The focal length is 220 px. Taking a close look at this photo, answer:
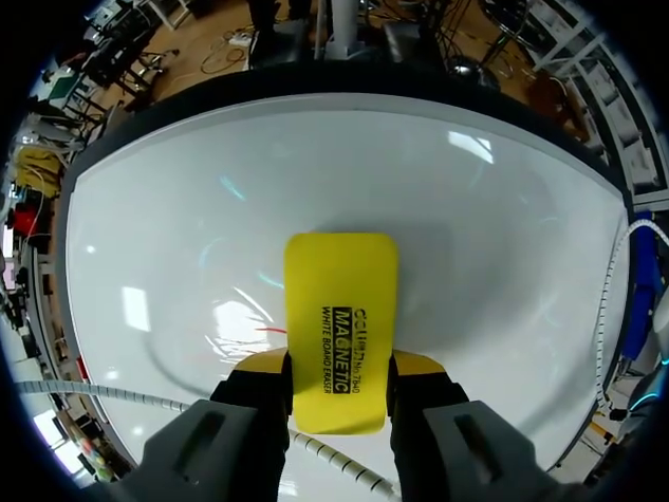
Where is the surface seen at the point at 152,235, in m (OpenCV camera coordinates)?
(-0.137, -0.013, 0.127)

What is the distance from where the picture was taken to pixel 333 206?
120 mm

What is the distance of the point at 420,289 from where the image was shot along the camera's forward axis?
11.7 centimetres

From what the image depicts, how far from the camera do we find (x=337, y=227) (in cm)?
12.0

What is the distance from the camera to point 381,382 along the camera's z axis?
0.281 feet

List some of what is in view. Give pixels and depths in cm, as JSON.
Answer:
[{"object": "yellow eraser", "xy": [344, 335], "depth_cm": 8.9}, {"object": "whiteboard", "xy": [471, 240], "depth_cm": 11.6}]

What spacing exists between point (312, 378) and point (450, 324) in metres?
0.086

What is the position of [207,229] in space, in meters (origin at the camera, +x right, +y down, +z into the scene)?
(-0.080, -0.014, 0.124)

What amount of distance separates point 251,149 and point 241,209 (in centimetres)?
3.9

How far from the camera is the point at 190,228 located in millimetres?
125

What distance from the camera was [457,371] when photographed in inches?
4.52

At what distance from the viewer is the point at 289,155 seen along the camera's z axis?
0.122m

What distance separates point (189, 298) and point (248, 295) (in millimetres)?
47

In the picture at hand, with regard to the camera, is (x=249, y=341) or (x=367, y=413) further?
(x=249, y=341)

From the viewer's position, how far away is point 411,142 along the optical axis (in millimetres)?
118

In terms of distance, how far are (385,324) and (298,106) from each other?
0.450 ft

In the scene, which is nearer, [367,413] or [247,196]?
[367,413]
